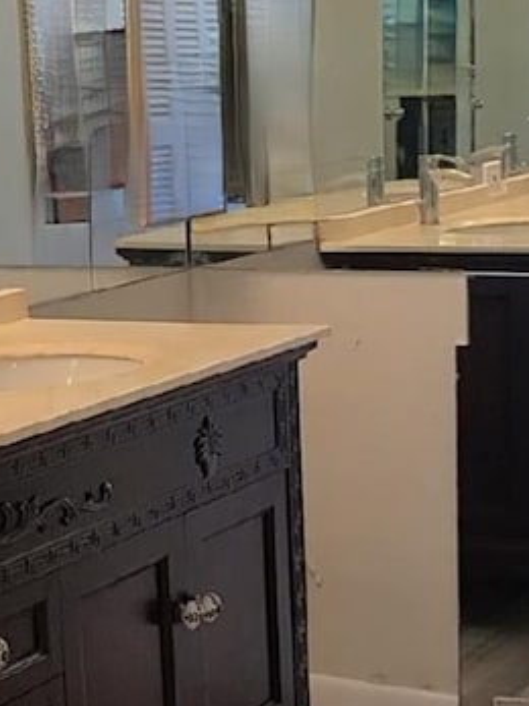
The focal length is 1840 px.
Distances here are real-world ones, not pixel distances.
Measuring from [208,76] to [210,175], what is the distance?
18 centimetres

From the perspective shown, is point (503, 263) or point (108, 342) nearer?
point (108, 342)

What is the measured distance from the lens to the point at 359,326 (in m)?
3.39

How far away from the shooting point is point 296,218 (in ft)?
11.4

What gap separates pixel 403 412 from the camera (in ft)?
11.1

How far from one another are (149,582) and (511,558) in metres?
1.08

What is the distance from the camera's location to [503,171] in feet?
10.9

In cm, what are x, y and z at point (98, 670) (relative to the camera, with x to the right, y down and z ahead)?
(-21, 41, 234)

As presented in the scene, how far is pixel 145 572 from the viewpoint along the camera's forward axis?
243cm

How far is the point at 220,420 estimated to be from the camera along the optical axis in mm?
2575

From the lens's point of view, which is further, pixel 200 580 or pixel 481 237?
pixel 481 237

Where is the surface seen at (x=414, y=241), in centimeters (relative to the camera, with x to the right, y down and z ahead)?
(27, -20, 337)

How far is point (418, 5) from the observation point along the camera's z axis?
3.39 m

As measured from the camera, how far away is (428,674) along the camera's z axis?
343cm

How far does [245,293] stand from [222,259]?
0.25 ft

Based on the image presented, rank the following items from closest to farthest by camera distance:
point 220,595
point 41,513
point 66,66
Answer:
point 41,513 < point 220,595 < point 66,66

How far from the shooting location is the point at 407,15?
3400 millimetres

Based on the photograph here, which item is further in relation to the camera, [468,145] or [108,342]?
[468,145]

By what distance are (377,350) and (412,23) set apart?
23.7 inches

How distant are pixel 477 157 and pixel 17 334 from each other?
974 mm

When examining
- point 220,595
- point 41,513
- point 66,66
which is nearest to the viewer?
point 41,513

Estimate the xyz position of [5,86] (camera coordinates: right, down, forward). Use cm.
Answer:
(-43, -44, 304)

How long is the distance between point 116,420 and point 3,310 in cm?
72
